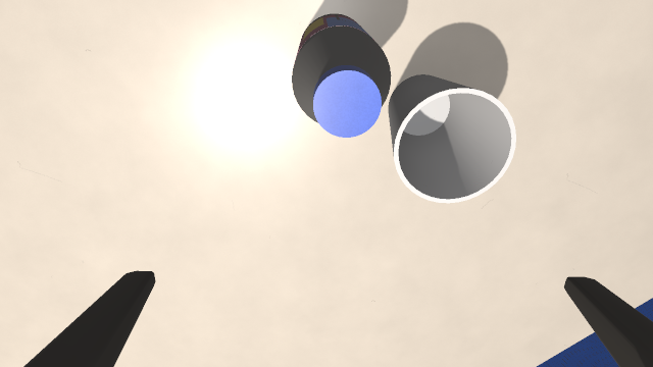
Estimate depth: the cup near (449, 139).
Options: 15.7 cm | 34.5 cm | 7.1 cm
34.5 cm
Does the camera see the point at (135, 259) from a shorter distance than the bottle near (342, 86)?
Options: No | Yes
No
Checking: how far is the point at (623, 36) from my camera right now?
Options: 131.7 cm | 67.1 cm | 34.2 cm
34.2 cm
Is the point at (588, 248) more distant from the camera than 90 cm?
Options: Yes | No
No
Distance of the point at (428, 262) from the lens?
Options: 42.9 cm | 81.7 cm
42.9 cm
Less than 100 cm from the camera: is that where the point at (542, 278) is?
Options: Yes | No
Yes
